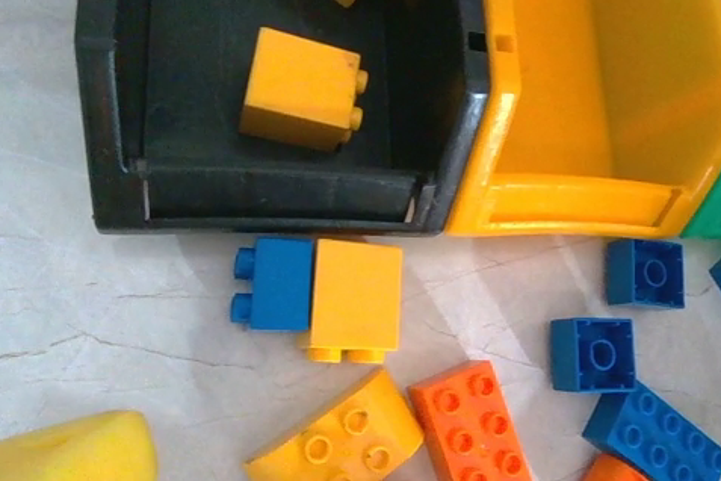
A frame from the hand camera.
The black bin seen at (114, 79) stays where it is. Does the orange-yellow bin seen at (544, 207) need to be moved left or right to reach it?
Left.

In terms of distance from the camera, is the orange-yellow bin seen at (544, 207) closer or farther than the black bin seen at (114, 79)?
Farther.

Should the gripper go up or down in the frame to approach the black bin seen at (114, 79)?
Up.

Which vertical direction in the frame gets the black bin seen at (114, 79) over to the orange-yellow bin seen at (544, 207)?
Down.

